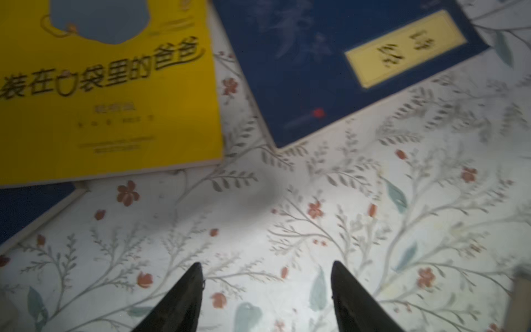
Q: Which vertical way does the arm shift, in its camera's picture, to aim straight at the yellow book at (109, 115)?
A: Up.
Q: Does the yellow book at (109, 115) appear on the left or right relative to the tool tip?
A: Left.
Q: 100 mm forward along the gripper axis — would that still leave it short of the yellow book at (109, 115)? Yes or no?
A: No.
